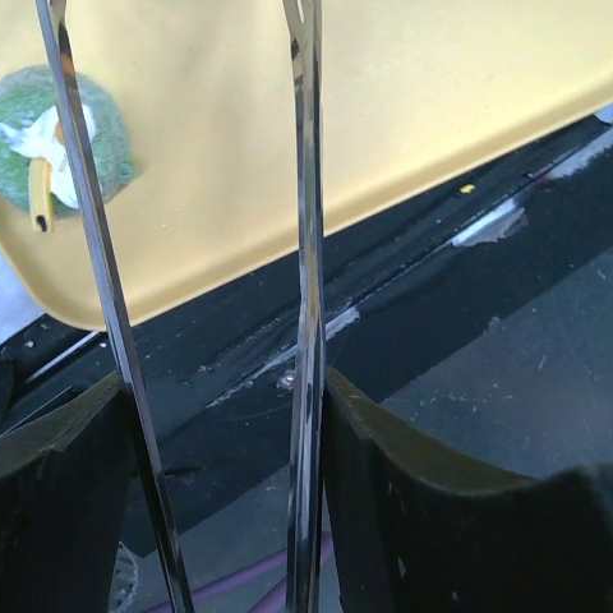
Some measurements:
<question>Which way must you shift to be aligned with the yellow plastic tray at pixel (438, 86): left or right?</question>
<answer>Right.</answer>
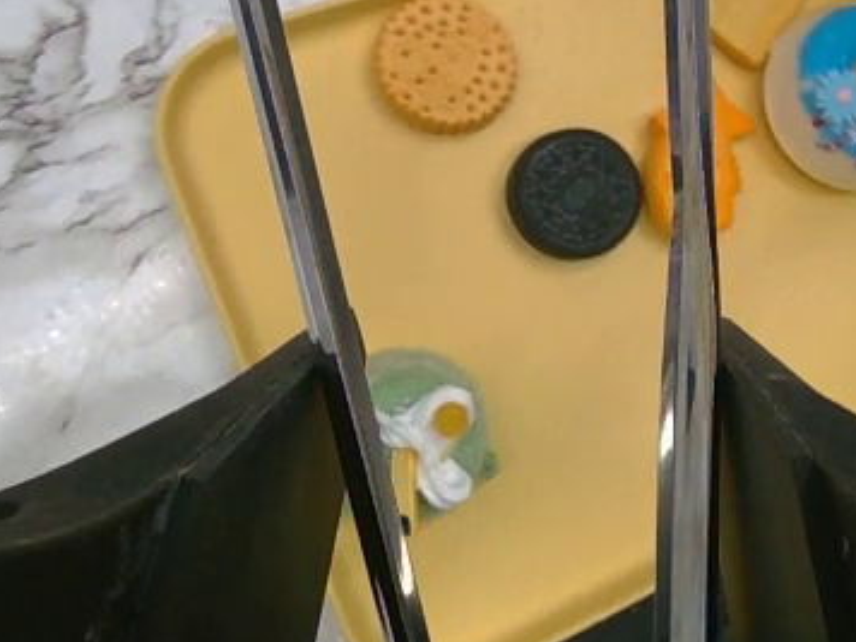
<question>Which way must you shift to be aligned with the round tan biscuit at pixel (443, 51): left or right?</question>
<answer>Left.</answer>
